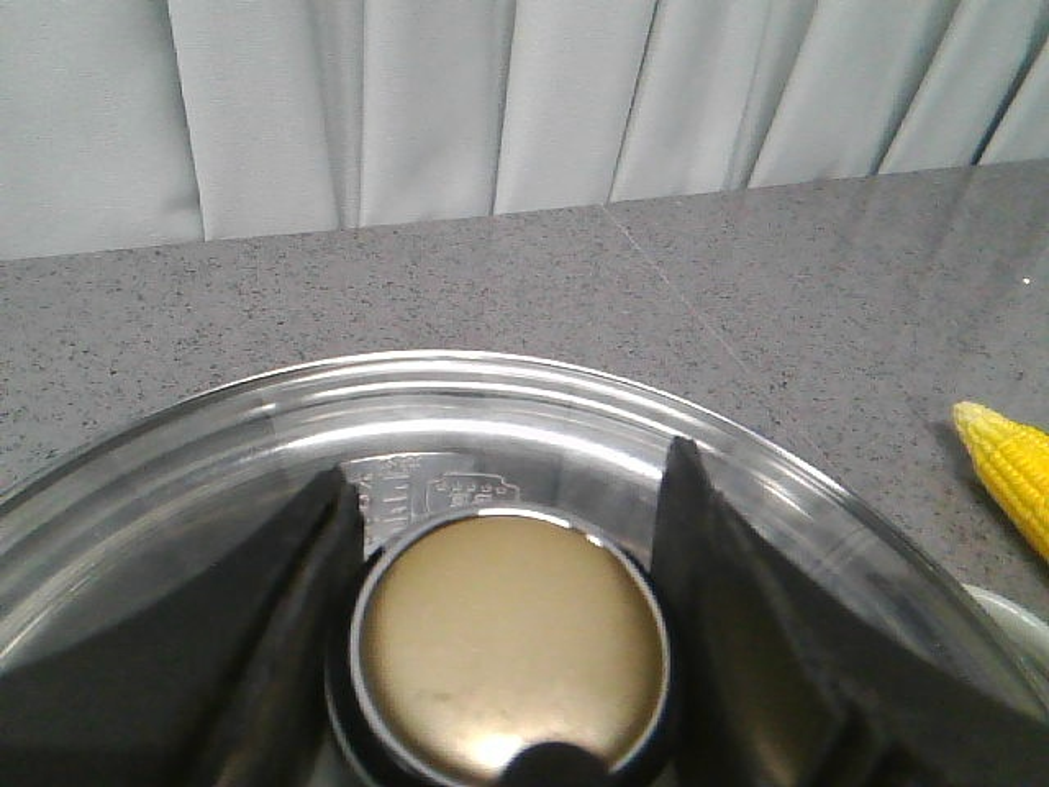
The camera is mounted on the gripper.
- In a left-right flipped copy of this picture, which side would the corn be on relative to the round lid knob, left or right?
= left
- To switch this shot from landscape to portrait, suppose you rotate it a quarter turn to the left, counterclockwise. Would the round lid knob then sit above or below the corn?
= below
- For a time-of-flight sensor at the lens, would the corn or the round lid knob return its echo later? Answer the corn or the round lid knob.
= the corn
